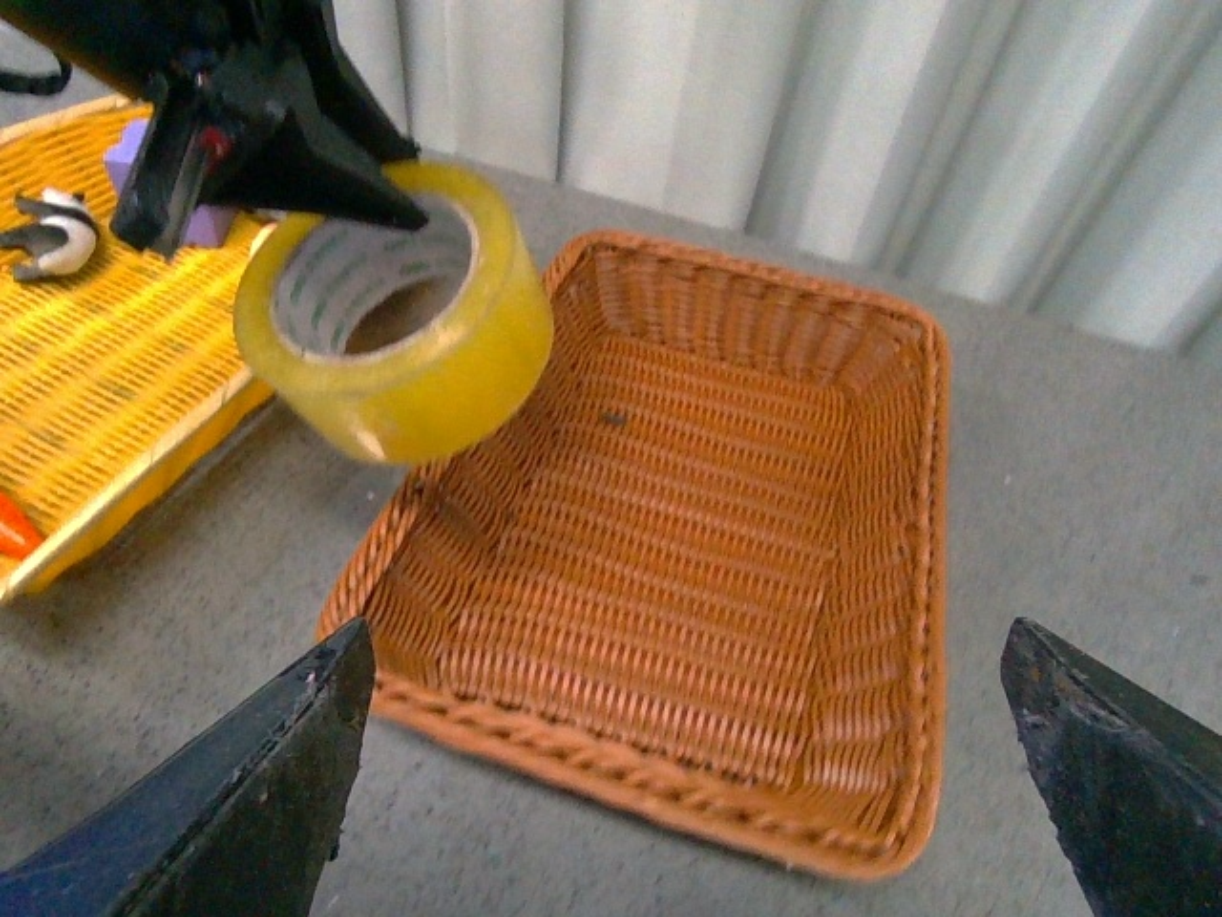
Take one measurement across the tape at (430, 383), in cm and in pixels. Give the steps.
True span ~ 10.3 cm
Edge pixels: (270, 387), (529, 255)
Span in pixels = sqrt((529 - 270)**2 + (387 - 255)**2) = 291 px
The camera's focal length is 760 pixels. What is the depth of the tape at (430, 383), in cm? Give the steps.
Distance = focal length * true span / span in pixels = 760 * 10.3 / 291 = 26.9 cm
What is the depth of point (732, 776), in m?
0.329
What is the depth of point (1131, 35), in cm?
48.0
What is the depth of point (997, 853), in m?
0.323
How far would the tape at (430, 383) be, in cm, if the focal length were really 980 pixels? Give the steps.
Distance = focal length * true span / span in pixels = 980 * 10.3 / 291 = 34.7 cm
